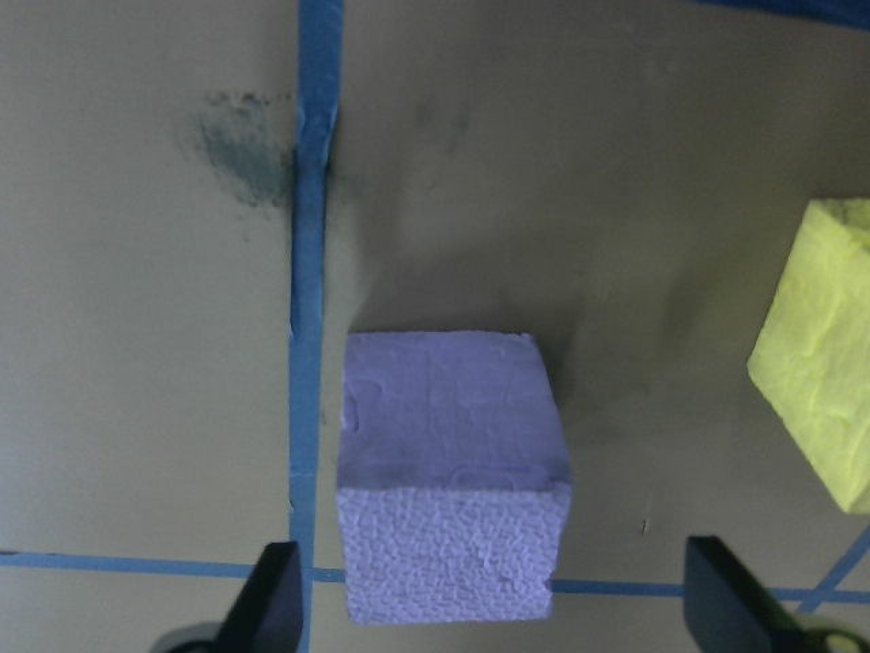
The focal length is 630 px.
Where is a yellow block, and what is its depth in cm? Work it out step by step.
Location: (808, 366)
Endpoints: (808, 206), (808, 459)
Apparent size = 459 - 206 = 253 px
Physical size ≈ 7.2 cm
Distance = focal length × physical size / apparent size = 630 × 7.2 / 253 = 17.9 cm
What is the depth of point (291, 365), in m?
0.202
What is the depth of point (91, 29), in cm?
14.4
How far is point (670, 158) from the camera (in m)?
0.168
